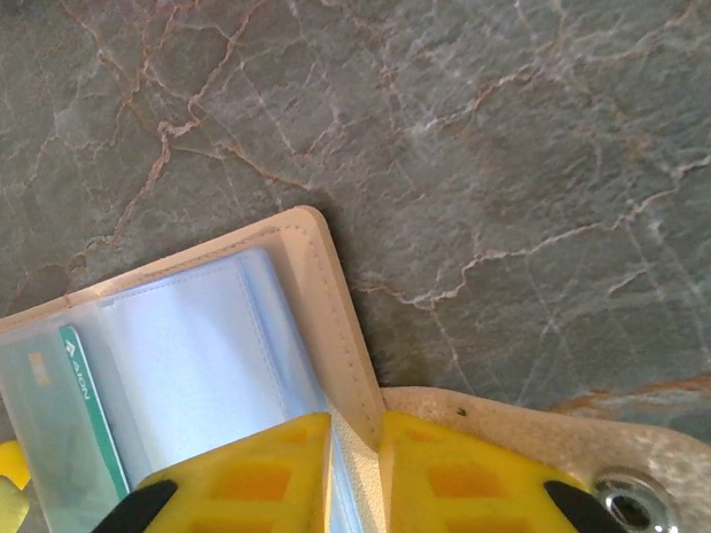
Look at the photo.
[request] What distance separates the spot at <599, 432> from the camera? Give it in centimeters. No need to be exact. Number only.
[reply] 8
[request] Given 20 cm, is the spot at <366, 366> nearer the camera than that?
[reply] Yes.
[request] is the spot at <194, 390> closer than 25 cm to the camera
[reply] Yes.
